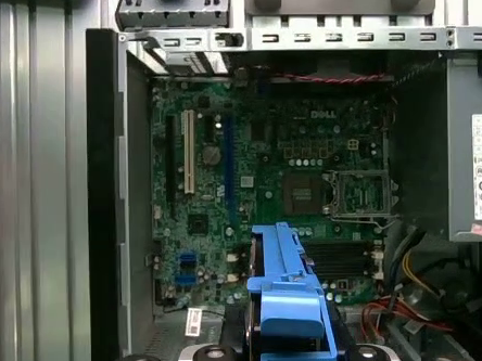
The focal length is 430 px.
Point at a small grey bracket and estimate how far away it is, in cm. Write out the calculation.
Position in the image: (174, 7)
Edges: (117, 8), (229, 3)
Apparent size = sqrt((229 - 117)^2 + (8 - 3)^2) = 112 px
Actual size ≈ 8.8 cm
Distance from the camera = focal length * actual size / apparent size = 430 * 8.8 / 112 = 33.8 cm
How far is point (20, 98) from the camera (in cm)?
47.1
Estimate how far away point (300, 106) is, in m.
0.455
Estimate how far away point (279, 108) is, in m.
0.455
